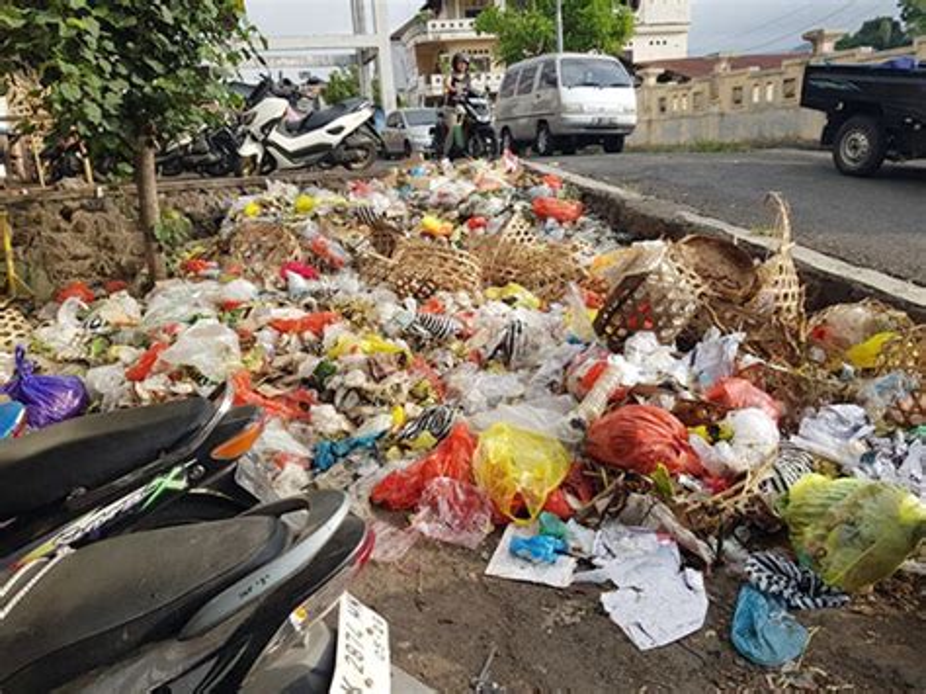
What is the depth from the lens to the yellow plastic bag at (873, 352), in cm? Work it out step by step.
Edges: (847, 361), (897, 334)
True size across the line of sight ≈ 25.3 cm
Size in pixels = √((897 - 847)² + (361 - 334)²) = 57 px
Focal length ≈ 740 px
Distance from the camera = focal length · true size / size in pixels = 740 · 25.3 / 57 = 328.5 cm
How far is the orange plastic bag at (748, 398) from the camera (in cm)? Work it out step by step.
Edges: (704, 394), (782, 409)
True size across the line of sight ≈ 31.7 cm
Size in pixels = √((782 - 704)² + (409 - 394)²) = 79 px
Distance from the camera = focal length · true size / size in pixels = 740 · 31.7 / 79 = 296.9 cm
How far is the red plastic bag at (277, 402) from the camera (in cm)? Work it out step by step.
Edges: (231, 379), (312, 405)
True size across the line of sight ≈ 38.9 cm
Size in pixels = √((312 - 231)² + (405 - 379)²) = 85 px
Distance from the camera = focal length · true size / size in pixels = 740 · 38.9 / 85 = 338.7 cm
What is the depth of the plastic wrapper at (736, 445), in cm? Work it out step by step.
Edges: (701, 463), (777, 421)
True size across the line of sight ≈ 30.5 cm
Size in pixels = √((777 - 701)² + (463 - 421)²) = 87 px
Distance from the camera = focal length · true size / size in pixels = 740 · 30.5 / 87 = 259.4 cm
